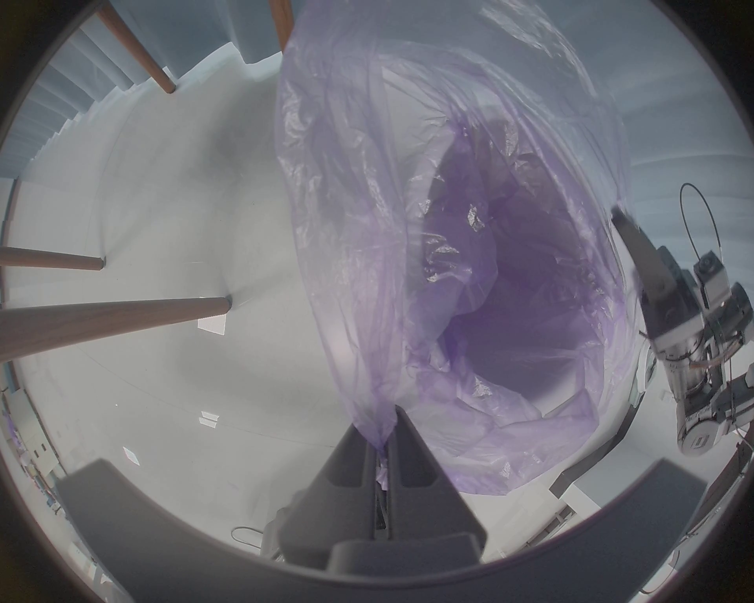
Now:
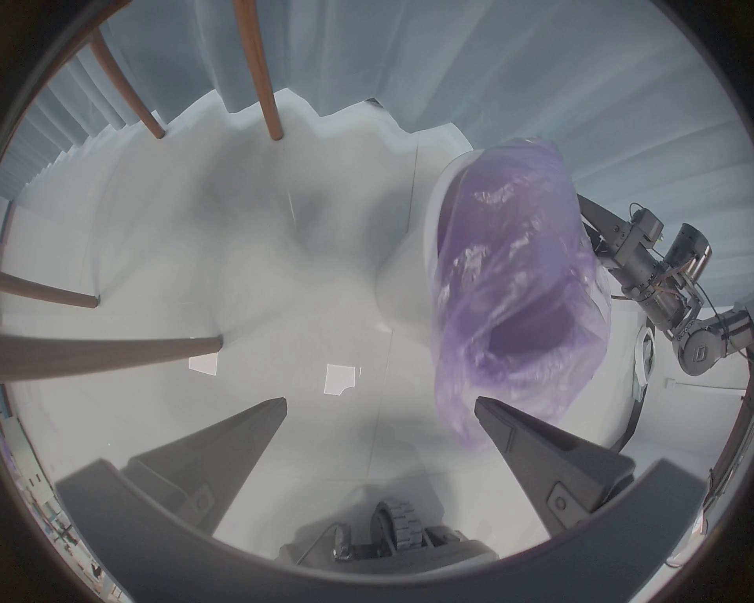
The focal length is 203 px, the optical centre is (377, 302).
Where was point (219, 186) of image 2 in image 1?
[232, 139]
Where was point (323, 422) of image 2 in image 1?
[329, 388]
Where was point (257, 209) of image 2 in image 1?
[273, 164]
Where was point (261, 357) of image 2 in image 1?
[271, 320]
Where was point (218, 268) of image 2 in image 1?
[228, 226]
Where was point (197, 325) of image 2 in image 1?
[205, 284]
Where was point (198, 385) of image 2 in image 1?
[205, 347]
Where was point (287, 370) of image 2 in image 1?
[297, 334]
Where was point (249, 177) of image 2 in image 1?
[266, 130]
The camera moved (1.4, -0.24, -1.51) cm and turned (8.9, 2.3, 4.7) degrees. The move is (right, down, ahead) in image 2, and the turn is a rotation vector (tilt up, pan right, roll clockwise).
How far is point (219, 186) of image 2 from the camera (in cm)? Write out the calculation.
In image 1: (232, 139)
Lens distortion: too large to triangulate
Estimated depth ~ 29.2 cm
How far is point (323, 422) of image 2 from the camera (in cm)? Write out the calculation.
In image 1: (329, 388)
Lens distortion: too large to triangulate
Estimated depth ~ 32.0 cm
